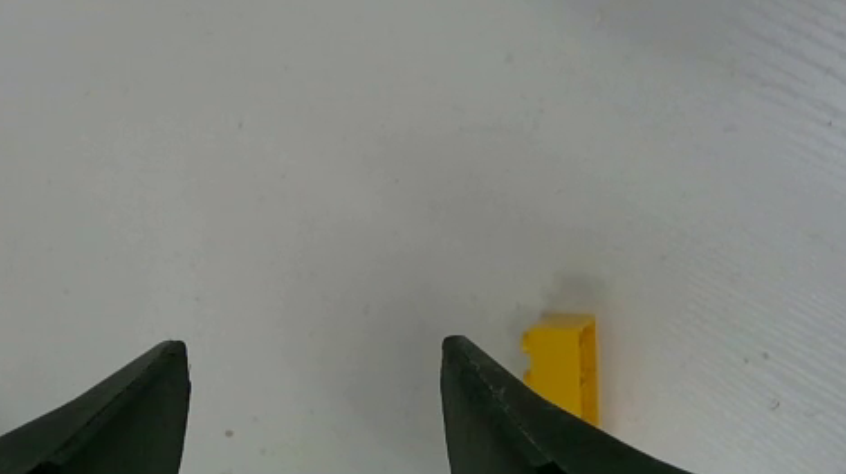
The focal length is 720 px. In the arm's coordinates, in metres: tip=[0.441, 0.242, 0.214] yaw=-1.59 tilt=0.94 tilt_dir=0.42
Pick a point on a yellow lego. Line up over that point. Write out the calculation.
Yellow lego: pixel (558, 345)
Where the gripper would land: (541, 284)
Offset right in the picture ≈ 0.014 m
Offset up in the picture ≈ -0.021 m
Picture right, in the arm's axes = (cos(yaw), sin(yaw)) = (cos(-1.59), sin(-1.59)) = (-0.019, -1.000)
Picture up, in the arm's axes = (-sin(yaw), cos(yaw)) = (1.000, -0.019)
Move = offset right × picture right + offset up × picture up = 0.014 × (-0.019, -1.000) + (-0.021) × (1.000, -0.019) = (-0.021, -0.014) m
New position = tip + move = (0.441, 0.242) + (-0.021, -0.014) = (0.420, 0.228) m
Length of the move = √((-0.021)² + (-0.014)²) = 0.025 m
Lined up before the move (within 0.02 m)? 0.025 ≥ 0.02, so no
